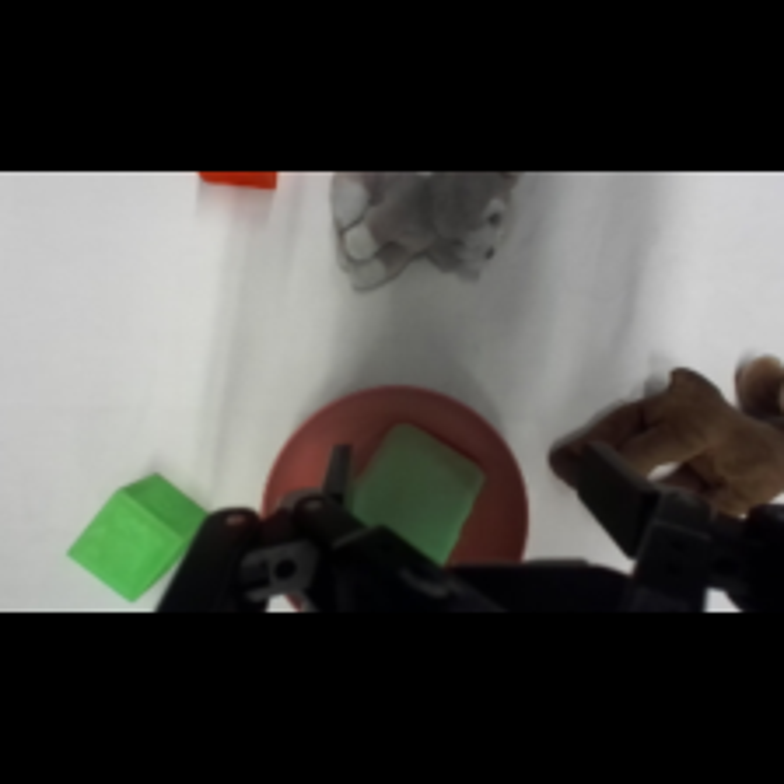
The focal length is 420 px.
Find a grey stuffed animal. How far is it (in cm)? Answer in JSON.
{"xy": [386, 222], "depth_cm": 27.8}
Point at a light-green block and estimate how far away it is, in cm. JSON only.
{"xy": [145, 526], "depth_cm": 28.5}
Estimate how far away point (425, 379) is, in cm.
33.6
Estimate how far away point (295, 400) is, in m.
0.34
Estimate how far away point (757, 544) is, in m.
0.10
